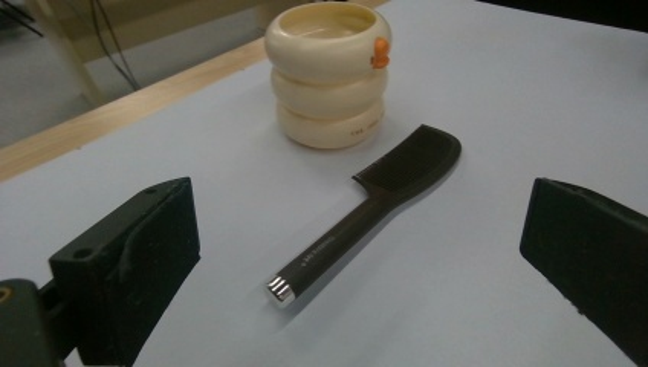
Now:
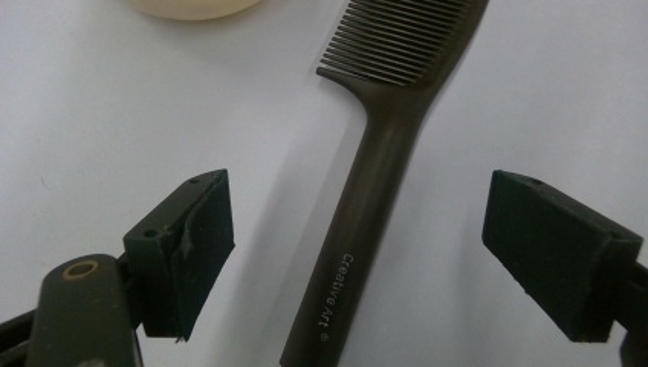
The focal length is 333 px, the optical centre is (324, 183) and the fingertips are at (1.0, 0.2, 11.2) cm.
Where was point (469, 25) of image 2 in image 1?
[437, 173]
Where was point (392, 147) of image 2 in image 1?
[369, 212]
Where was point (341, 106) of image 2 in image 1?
[357, 194]
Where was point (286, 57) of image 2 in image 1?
[343, 169]
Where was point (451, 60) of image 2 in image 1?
[420, 186]
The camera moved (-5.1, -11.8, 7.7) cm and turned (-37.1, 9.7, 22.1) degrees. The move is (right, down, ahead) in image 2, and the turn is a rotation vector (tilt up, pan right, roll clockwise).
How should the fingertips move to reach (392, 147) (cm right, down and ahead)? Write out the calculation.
Match in image 1: (369, 212)
Lens distortion: small
Without the rotation = (369, 212) rotated by (37.1, -9.7, -22.1) degrees = (276, -32)
Parallax in y = -32 − 147 = -179 px
Pixels from centre = -32 − 183 = -215 px
Depth = (focal length × move down − pixels from centre × move ahead) / parallax = (333 × (-11.8) − (-215) × 7.7) / (-179) = (-3929.4 − (-1655.5)) / (-179) = -2273.9 / (-179) = 12.7 cm
Right of the camera = (x − centre x) × depth / focal length = (392 − 324) × 12.7 / 333 = 2.6 cm
Down from the camera = (y − centre y) × depth / focal length = (147 − 183) × 12.7 / 333 = -1.4 cm
Offset = (right, down, depth) − fingertips = (2.6, -1.4, 12.7) − (1.0, 0.2, 11.2) = (1.6, -1.6, 1.5) cm
Between the fingers? no
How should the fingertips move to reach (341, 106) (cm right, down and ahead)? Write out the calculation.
Match in image 1: (357, 194)
Lens distortion: small
Without the rotation = (357, 194) rotated by (37.1, -9.7, -22.1) degrees = (254, -51)
Parallax in y = -51 − 106 = -157 px
Pixels from centre = -51 − 183 = -234 px
Depth = (focal length × move down − pixels from centre × move ahead) / parallax = (333 × (-11.8) − (-234) × 7.7) / (-157) = (-3929.4 − (-1801.8)) / (-157) = -2127.6 / (-157) = 13.6 cm
Right of the camera = (x − centre x) × depth / focal length = (341 − 324) × 13.6 / 333 = 0.7 cm
Down from the camera = (y − centre y) × depth / focal length = (106 − 183) × 13.6 / 333 = -3.1 cm
Offset = (right, down, depth) − fingertips = (0.7, -3.1, 13.6) − (1.0, 0.2, 11.2) = (-0.3, -3.3, 2.4) cm
Between the fingers? no
